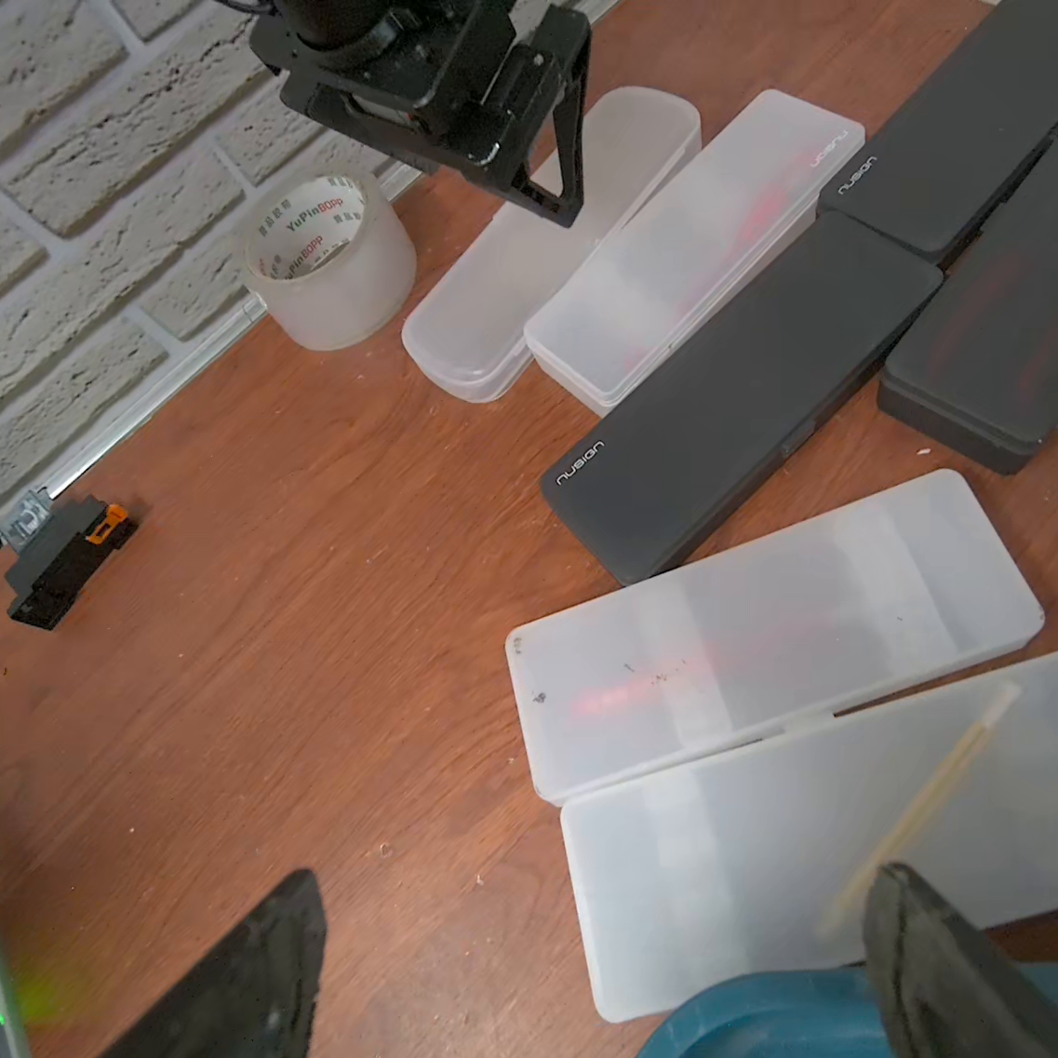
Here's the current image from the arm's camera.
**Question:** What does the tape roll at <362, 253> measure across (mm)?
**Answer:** 91

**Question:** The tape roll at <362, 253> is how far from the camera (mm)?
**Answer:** 364

